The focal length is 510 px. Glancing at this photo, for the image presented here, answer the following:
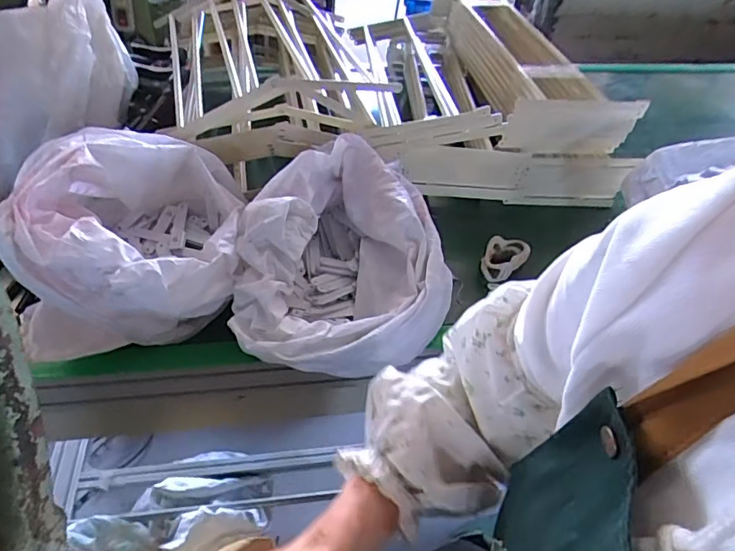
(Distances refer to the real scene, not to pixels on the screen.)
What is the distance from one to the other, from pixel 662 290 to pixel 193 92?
1.046 meters

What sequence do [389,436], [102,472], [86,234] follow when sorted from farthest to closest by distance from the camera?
[102,472], [86,234], [389,436]

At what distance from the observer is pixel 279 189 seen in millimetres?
762

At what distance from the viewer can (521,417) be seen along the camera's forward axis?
0.350 metres

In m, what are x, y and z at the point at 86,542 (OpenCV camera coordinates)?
(-0.625, 0.591, 1.101)

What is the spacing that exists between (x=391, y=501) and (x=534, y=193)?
85.0cm

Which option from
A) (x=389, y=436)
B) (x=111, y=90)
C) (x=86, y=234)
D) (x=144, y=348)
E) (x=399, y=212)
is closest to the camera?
(x=389, y=436)

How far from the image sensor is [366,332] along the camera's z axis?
2.182 feet

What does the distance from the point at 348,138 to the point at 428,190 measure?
24.0cm

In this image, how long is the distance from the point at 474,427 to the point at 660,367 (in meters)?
0.190

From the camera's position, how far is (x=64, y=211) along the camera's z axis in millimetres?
667

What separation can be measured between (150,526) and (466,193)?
1.062m

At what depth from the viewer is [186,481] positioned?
4.142 ft

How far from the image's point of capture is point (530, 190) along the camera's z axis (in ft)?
3.438

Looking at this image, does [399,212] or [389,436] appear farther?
[399,212]

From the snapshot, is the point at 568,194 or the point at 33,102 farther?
the point at 568,194

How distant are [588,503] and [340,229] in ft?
2.361

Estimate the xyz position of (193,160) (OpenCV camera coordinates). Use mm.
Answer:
(-276, -183, 794)

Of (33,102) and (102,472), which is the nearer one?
(33,102)

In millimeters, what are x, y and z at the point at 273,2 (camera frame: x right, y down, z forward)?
(-260, -755, 1403)

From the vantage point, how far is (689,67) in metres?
1.846

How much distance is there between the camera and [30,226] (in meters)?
0.601

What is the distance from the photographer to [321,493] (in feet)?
4.185
